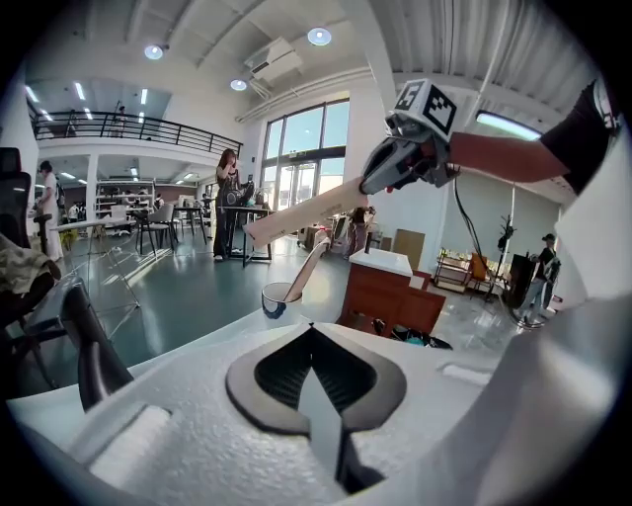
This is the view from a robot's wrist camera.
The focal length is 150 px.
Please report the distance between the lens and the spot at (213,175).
About 5.37 meters.

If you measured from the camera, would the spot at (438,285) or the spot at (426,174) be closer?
The spot at (426,174) is in front.

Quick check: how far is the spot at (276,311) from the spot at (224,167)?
Approximately 2.19 meters.

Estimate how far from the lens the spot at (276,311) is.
It's roughly 0.25 meters from the lens.

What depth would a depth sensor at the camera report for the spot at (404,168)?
Estimated at 0.18 meters.

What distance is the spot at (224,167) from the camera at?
About 1.68 meters.

